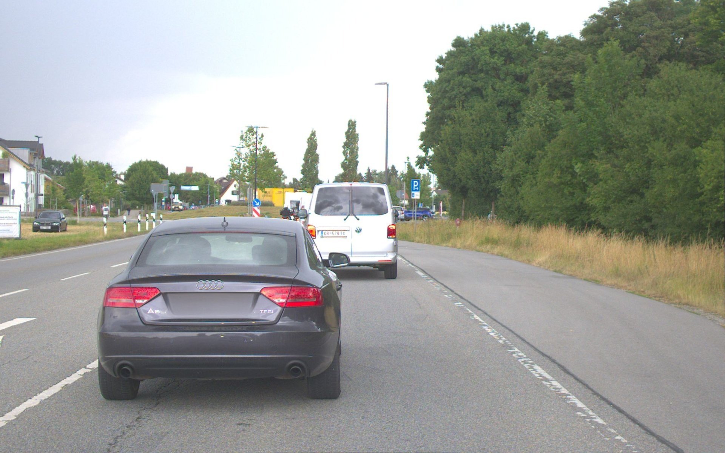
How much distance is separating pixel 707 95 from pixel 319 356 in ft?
103

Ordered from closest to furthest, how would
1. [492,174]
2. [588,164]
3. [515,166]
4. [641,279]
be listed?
[641,279] < [588,164] < [515,166] < [492,174]

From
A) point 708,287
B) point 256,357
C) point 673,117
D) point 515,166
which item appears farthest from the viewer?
point 515,166

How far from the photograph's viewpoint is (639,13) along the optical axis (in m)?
68.9

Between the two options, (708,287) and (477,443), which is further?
(708,287)

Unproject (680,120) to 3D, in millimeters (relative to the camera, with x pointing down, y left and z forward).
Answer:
(-2965, -9449, 38170)

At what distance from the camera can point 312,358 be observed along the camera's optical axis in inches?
355

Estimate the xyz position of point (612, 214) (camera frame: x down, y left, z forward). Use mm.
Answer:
(-267, -8968, 45930)

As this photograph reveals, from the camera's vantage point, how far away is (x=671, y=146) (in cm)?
3902

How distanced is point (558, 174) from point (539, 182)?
773cm

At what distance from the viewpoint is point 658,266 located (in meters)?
27.0

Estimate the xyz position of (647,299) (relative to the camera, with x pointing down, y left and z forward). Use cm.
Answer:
(135, -501, 2255)

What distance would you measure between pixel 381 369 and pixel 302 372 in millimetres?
2932

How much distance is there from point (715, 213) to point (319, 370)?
30.5m

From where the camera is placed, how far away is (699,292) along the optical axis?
23.0m

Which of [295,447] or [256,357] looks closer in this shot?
[295,447]

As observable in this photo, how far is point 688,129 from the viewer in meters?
38.6

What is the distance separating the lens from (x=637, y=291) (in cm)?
2547

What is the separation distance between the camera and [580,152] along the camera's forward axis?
161 feet

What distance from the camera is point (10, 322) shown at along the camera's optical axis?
1687 cm

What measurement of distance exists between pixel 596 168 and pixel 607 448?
39.7 m

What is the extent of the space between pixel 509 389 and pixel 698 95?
2952cm

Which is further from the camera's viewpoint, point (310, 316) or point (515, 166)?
point (515, 166)
